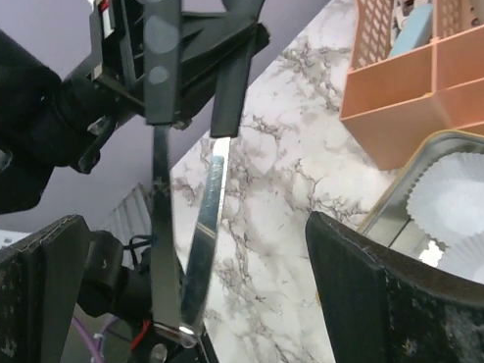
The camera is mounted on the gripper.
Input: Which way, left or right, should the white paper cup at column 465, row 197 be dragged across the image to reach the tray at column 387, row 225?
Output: Left.
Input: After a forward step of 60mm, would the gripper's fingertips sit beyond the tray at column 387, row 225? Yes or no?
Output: No.
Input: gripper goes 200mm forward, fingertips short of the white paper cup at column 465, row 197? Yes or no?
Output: No.
